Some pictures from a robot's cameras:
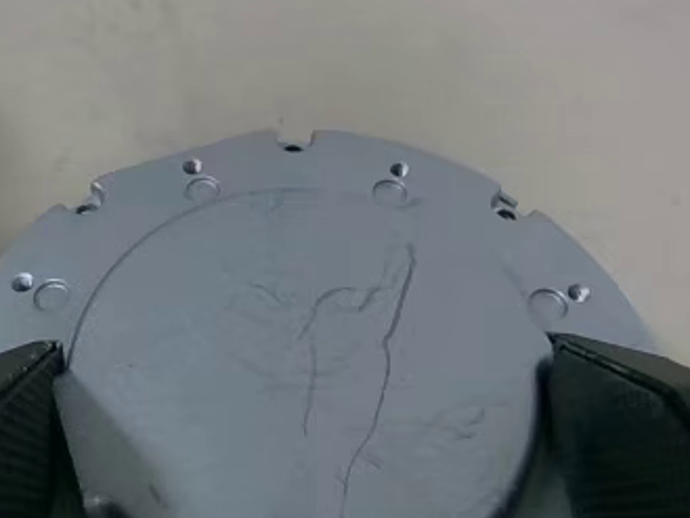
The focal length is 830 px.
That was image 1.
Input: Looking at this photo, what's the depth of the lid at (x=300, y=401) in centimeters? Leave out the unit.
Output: 9.4
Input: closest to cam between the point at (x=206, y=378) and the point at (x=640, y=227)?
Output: point at (x=206, y=378)
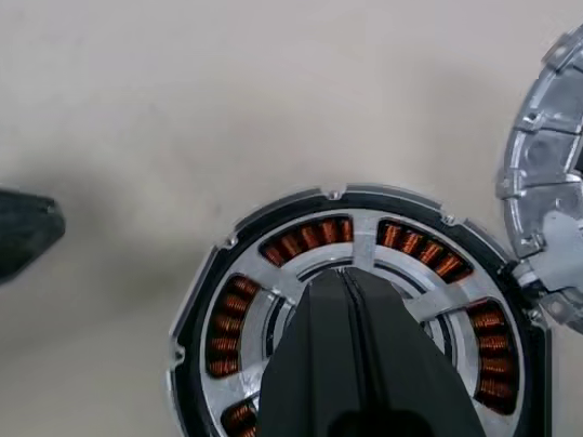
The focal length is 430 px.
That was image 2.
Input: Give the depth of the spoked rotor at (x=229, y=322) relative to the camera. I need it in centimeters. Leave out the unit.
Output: 10.5
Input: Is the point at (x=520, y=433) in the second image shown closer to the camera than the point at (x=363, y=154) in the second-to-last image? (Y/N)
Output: Y
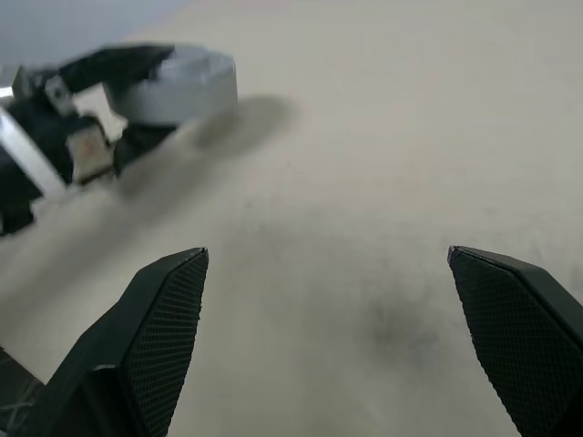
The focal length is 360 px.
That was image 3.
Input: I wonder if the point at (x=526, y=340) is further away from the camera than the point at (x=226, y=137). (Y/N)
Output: N
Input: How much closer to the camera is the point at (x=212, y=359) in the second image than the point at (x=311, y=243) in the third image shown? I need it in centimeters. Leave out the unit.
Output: 8.8
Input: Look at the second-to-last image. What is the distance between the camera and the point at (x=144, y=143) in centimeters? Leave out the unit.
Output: 16.6
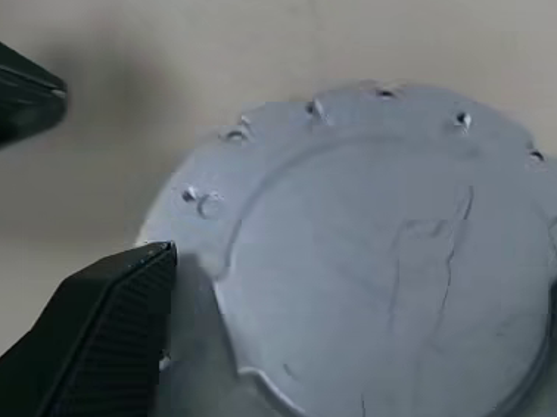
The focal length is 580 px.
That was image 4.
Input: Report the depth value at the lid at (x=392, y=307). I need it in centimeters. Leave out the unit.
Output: 9.6
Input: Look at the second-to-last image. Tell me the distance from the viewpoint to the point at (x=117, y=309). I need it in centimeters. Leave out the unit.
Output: 6.6
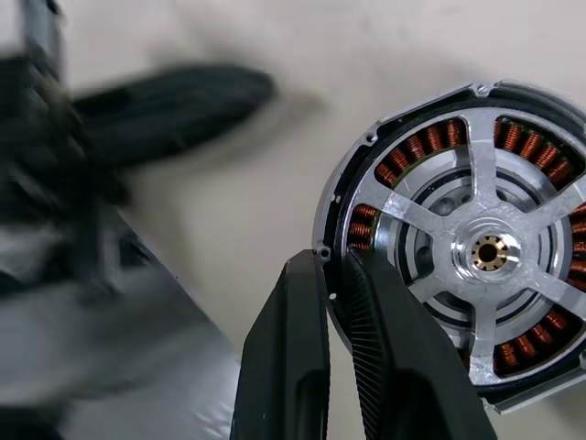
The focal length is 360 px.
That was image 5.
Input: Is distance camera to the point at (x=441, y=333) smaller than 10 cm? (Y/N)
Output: Y
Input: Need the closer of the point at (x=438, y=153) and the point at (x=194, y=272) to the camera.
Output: point at (x=438, y=153)
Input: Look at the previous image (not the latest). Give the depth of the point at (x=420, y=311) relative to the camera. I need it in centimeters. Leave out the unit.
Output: 9.5
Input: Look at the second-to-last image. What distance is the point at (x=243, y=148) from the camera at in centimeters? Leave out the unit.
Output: 10.9
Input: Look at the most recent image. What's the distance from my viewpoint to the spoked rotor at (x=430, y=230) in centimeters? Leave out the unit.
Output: 9.2
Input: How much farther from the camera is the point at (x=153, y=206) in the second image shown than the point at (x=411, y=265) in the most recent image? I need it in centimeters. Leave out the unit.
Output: 5.5
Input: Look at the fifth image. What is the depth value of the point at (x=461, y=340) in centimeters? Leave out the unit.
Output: 9.7
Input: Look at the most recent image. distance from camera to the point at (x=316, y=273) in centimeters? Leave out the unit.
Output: 8.0
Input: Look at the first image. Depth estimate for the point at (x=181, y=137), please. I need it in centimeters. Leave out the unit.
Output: 15.7
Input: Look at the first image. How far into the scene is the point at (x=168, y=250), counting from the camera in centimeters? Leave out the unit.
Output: 10.3
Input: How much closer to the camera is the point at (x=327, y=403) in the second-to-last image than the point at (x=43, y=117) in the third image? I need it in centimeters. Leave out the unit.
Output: 8.6
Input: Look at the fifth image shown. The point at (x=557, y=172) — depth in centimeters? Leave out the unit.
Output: 9.2
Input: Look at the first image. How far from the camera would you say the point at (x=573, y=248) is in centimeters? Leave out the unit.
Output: 11.6
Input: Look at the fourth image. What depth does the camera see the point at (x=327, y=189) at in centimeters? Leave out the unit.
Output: 10.4
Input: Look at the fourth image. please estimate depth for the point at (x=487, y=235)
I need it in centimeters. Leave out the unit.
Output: 10.0
